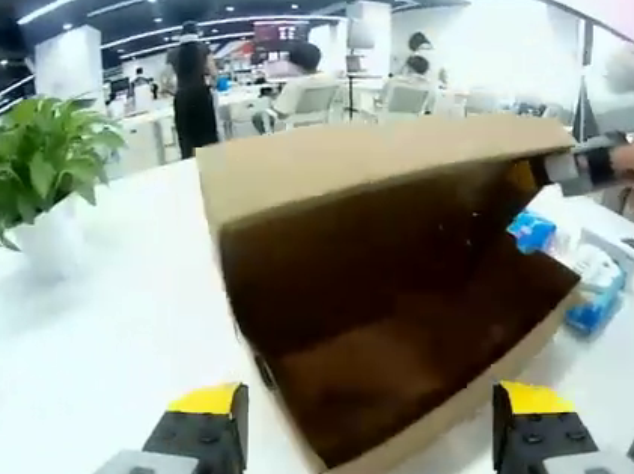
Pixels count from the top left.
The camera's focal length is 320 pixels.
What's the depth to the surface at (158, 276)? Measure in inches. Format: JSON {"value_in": 17.2}
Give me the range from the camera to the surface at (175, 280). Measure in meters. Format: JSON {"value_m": 0.424}
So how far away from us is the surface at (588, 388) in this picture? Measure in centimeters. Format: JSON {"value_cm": 20.6}
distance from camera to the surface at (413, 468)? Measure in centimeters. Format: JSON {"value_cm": 19.0}
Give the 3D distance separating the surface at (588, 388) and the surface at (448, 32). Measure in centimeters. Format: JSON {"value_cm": 612.7}
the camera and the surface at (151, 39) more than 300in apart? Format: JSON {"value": false}
